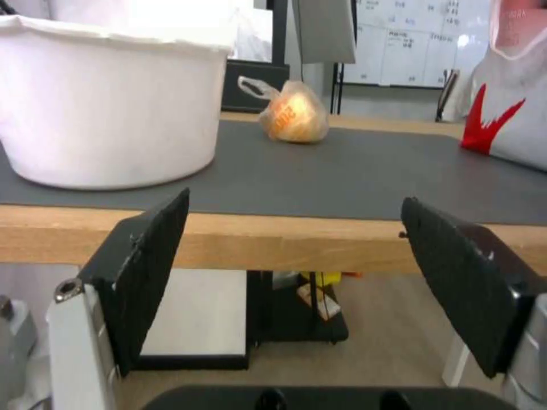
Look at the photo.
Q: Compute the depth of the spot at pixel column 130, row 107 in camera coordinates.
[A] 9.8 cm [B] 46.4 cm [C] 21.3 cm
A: C
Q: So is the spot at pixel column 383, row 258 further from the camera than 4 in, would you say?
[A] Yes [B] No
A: A
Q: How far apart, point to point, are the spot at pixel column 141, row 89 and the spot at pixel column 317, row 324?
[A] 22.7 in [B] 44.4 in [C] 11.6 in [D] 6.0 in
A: B
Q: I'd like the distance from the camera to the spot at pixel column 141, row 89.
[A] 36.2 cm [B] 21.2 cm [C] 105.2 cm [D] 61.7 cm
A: B
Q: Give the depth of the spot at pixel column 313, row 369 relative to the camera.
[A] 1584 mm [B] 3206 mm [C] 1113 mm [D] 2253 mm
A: C
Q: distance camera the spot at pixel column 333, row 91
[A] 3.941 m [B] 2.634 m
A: B
